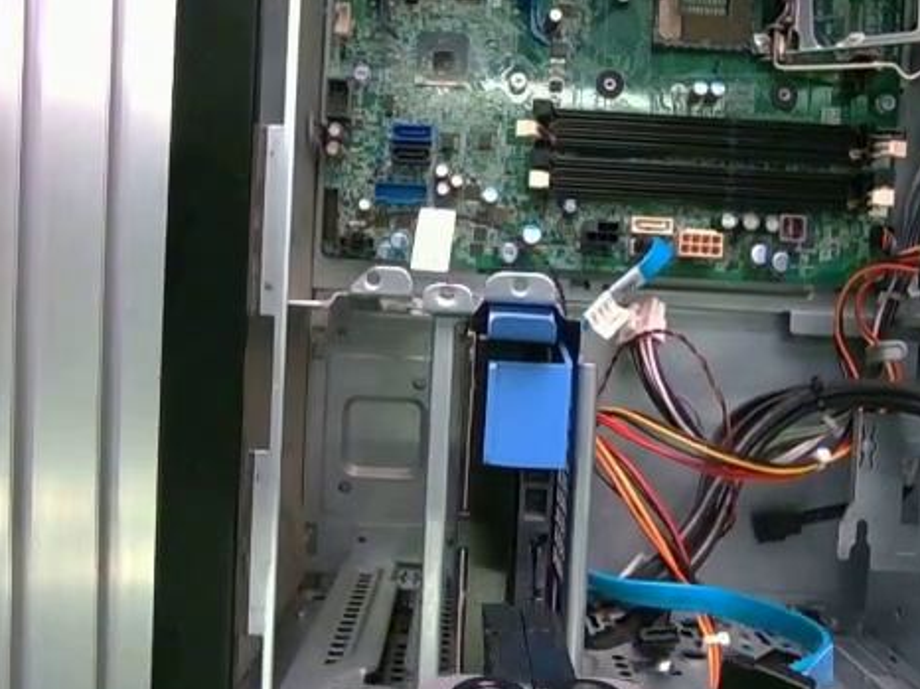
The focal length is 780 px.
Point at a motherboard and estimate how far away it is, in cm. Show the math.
Pixel: (555, 30)
Endpoints: (328, 54), (901, 73)
Apparent span = √((901 − 328)² + (73 − 54)²) = 573 px
Real span ≈ 24.4 cm
Distance from the camera = focal length × real span / apparent span = 780 × 24.4 / 573 = 33.2 cm
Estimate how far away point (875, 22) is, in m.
0.33
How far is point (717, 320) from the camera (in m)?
0.34
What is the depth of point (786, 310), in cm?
34.4
